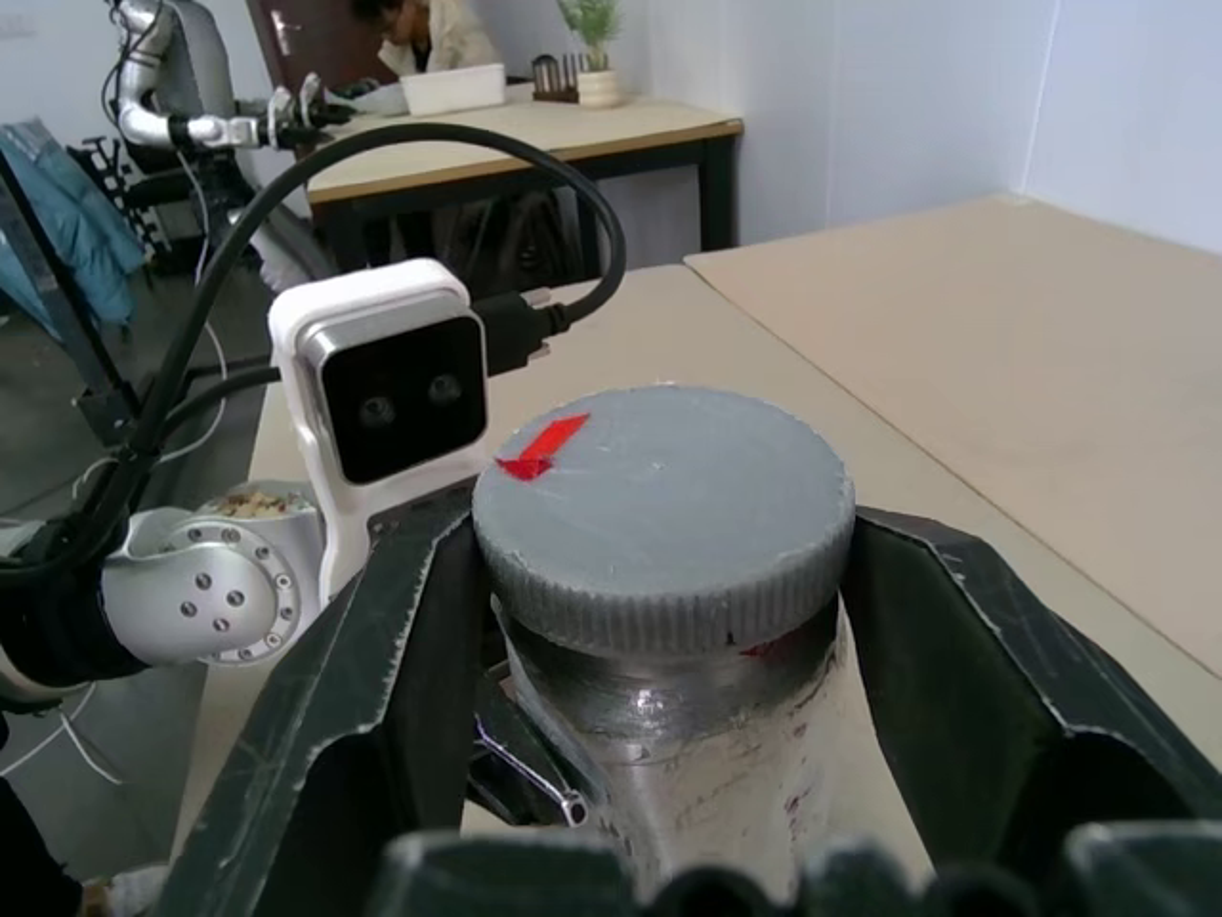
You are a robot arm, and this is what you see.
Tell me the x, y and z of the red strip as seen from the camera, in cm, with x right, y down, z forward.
(-0.8, 0.0, 10.2)
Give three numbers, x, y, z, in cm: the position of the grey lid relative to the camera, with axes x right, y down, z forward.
(1.1, 0.9, 8.7)
